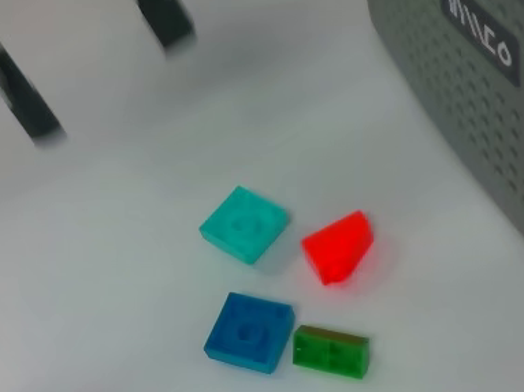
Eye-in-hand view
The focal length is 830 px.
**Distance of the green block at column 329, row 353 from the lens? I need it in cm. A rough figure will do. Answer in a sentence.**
Seen from the camera, the green block at column 329, row 353 lies at a depth of 35 centimetres.

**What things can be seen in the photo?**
Teal, blue, green and red blocks, a grey dotted object with a label, and two dark gripper tips

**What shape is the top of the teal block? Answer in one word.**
Square

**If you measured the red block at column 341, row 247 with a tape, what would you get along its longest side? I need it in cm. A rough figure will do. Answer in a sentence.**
End to end, the red block at column 341, row 247 spans about 3 centimetres.

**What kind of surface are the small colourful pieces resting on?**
They are resting on a plain, smooth white surface.

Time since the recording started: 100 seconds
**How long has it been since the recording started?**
100 seconds

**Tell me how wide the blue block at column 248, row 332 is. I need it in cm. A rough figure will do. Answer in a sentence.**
To fit around the blue block at column 248, row 332, the fingers should spread 3 centimetres.

